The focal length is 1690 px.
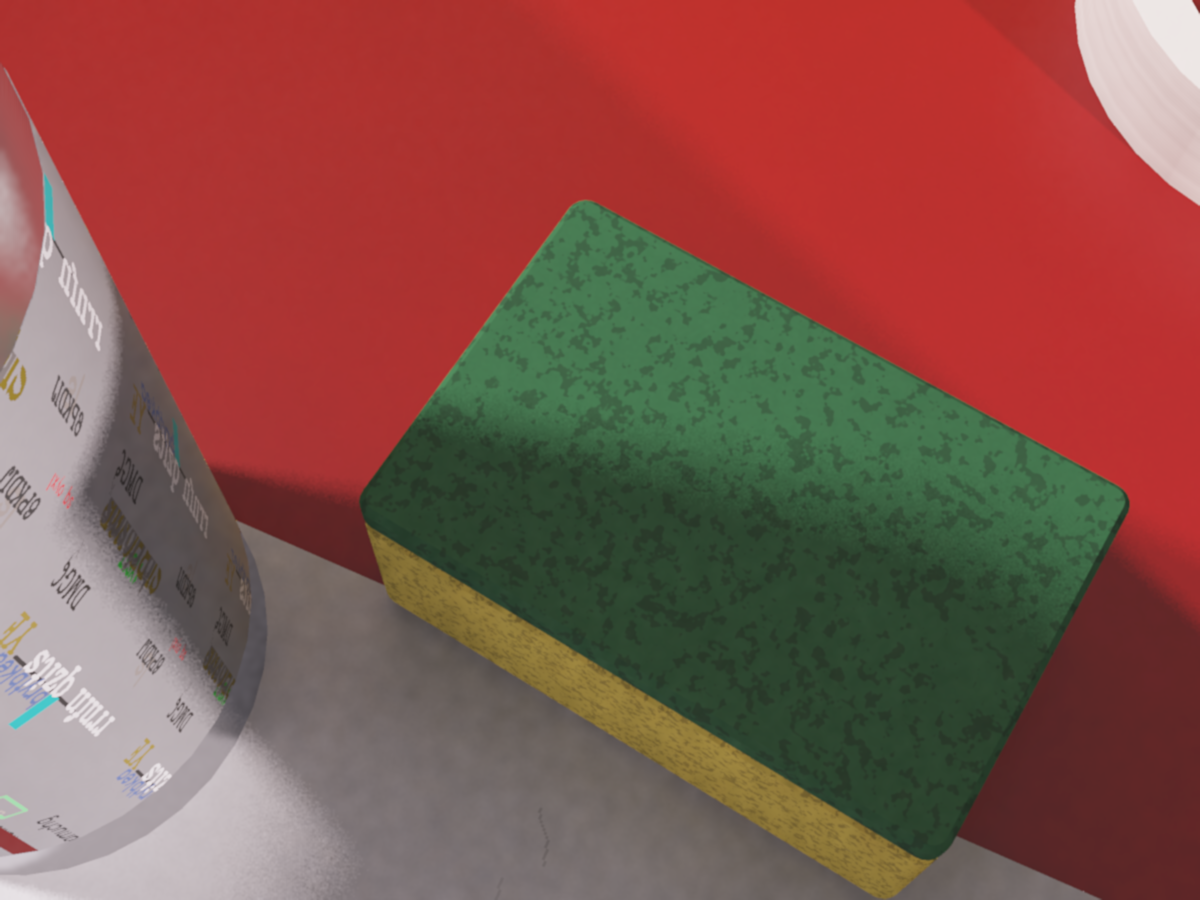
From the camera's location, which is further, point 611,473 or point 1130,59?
point 1130,59

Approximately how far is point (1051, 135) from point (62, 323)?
200mm

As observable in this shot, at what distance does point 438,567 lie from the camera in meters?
0.230

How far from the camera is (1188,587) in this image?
26.8 centimetres

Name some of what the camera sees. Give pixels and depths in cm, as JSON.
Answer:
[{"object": "sponge", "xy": [740, 544], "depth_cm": 22.7}]

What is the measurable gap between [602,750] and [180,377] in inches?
3.69

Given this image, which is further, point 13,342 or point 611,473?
point 611,473

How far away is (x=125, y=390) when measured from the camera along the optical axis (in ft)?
0.586

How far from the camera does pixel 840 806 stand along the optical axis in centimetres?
21.6

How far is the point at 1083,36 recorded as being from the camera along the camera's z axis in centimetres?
30.7

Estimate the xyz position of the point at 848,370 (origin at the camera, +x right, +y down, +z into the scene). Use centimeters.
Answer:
(3.5, -1.1, 23.8)

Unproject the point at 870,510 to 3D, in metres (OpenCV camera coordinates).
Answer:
(0.037, 0.008, 0.229)

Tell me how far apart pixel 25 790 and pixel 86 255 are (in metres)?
0.076

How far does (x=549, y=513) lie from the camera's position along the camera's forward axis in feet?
0.750

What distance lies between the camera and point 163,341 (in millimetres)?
283

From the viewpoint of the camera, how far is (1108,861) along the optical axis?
0.251 metres

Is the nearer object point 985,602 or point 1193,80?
point 985,602

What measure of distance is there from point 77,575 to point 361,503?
0.186 ft
